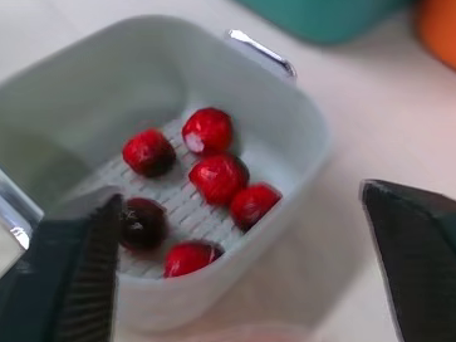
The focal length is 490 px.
the red cherry near [207, 135] broader than 2 inches -> No.
Please tell me the depth of the red cherry near [207, 135] as seen from the camera. (Unit: inches) Round it. Number only. -> 12
